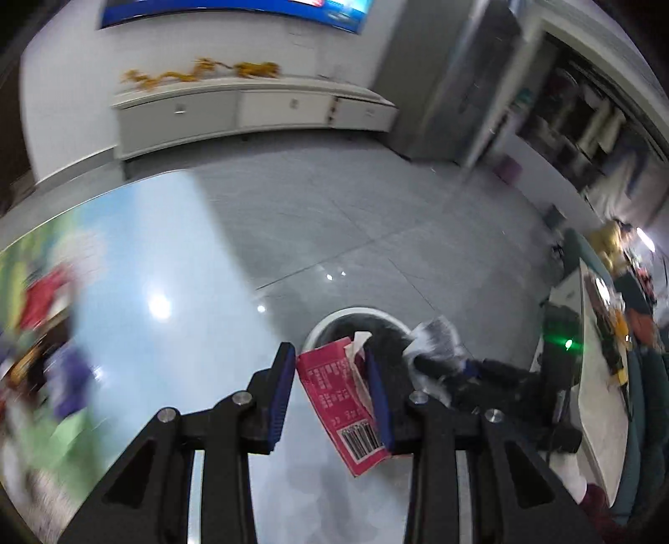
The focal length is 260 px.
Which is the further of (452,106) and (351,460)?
(452,106)

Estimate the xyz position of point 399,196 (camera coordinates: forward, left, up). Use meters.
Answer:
(1.374, -0.394, 0.490)

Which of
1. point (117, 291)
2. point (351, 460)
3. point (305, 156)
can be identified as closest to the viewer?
point (351, 460)

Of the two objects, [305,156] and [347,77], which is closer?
[305,156]

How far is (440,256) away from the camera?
1.136m

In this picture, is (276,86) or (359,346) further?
(276,86)

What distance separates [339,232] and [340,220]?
8.0 centimetres

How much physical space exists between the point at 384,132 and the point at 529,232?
1656 millimetres

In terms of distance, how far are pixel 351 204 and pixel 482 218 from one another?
44.14 inches

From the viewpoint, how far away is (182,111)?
2.716 feet

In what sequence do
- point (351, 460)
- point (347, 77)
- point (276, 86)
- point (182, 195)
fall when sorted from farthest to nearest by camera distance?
1. point (347, 77)
2. point (276, 86)
3. point (182, 195)
4. point (351, 460)

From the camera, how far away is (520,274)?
4.387 ft

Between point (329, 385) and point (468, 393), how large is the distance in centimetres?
11.9

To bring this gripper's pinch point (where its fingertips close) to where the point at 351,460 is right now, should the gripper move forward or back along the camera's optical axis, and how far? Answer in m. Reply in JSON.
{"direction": "back", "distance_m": 0.034}

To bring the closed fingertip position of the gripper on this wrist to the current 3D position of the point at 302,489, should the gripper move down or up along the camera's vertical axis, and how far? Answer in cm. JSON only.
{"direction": "down", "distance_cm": 11.6}

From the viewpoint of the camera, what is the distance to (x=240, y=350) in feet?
0.636

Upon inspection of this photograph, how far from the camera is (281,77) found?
1.126 metres

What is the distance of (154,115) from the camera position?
2.447 feet

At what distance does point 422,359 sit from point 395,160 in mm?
1828

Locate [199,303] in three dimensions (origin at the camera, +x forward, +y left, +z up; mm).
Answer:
(206, 116, -19)

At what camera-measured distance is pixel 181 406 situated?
152mm

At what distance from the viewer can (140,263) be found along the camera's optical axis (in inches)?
8.13

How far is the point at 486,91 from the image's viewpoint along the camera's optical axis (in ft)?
4.889

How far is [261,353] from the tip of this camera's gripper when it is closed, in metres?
0.090

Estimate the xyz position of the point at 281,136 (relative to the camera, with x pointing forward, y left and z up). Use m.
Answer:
(1.455, 0.320, 0.942)

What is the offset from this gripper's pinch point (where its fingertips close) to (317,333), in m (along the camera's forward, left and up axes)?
(0.306, 0.024, -0.054)

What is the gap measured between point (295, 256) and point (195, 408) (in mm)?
752
